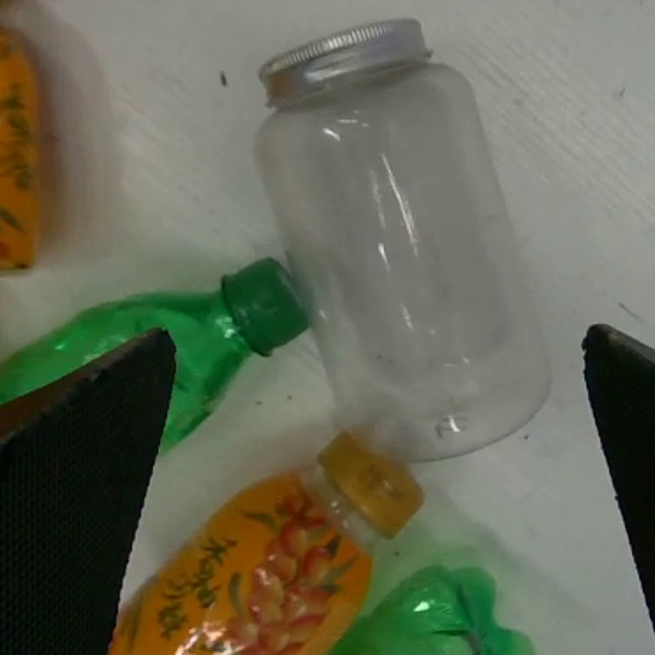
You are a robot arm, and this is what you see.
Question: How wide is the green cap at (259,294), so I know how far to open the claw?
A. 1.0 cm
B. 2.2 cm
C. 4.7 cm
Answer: B. 2.2 cm

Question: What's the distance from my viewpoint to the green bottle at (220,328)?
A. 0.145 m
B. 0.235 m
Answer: B. 0.235 m

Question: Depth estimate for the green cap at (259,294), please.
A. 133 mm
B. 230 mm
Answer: B. 230 mm

